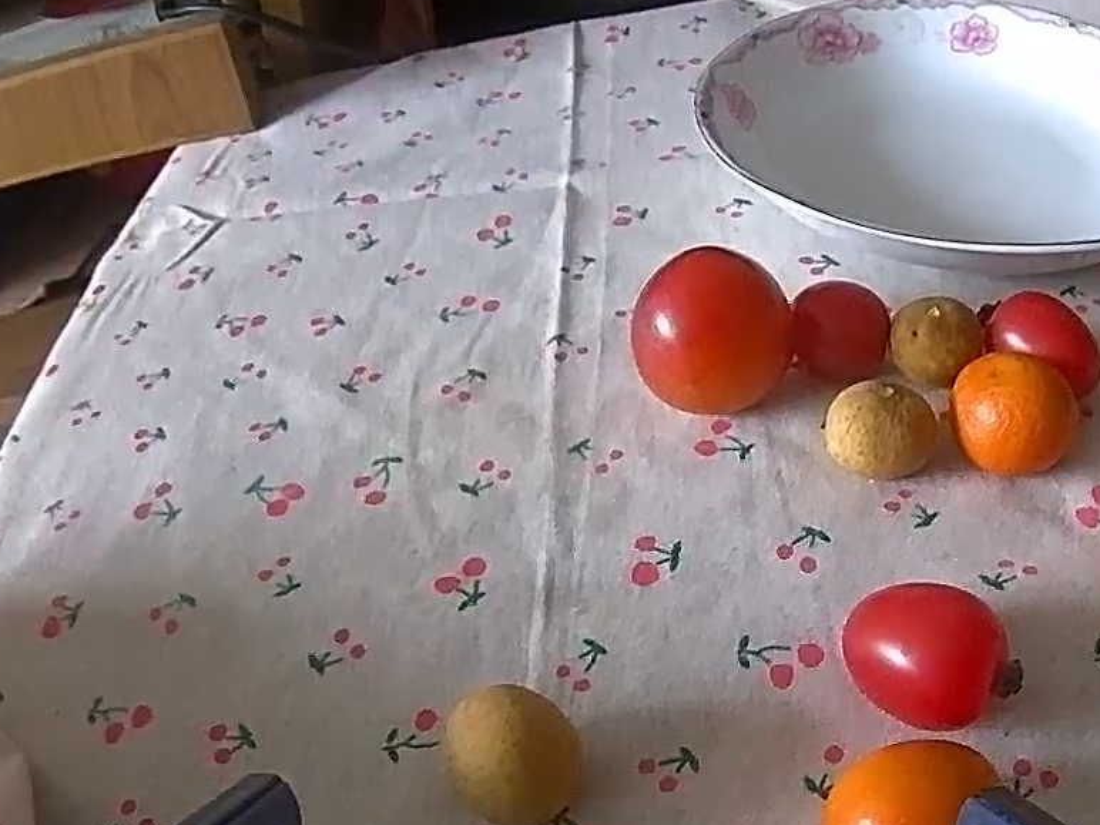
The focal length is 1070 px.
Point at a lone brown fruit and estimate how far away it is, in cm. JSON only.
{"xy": [510, 754], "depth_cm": 20.2}
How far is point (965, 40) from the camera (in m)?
0.379
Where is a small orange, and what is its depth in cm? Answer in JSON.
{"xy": [1015, 415], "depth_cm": 24.5}
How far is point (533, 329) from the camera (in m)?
0.318
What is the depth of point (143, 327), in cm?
34.4
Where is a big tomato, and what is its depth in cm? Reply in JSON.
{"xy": [710, 328], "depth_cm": 26.3}
